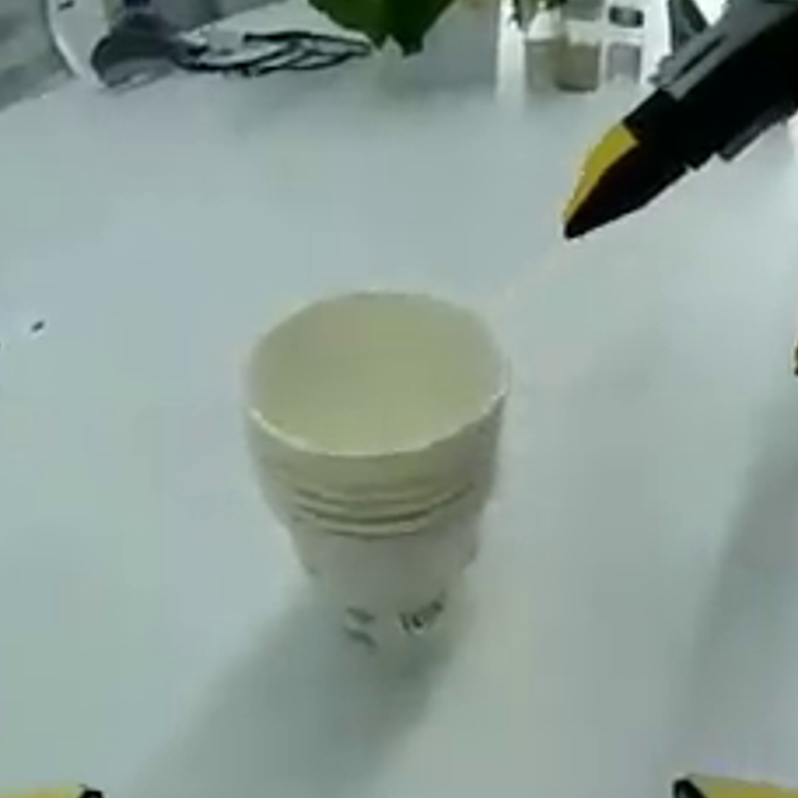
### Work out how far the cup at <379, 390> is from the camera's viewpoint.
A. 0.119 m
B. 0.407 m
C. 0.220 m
C

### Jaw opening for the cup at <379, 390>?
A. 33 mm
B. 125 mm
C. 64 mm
C

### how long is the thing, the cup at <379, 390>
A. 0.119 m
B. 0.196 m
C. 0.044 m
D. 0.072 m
A

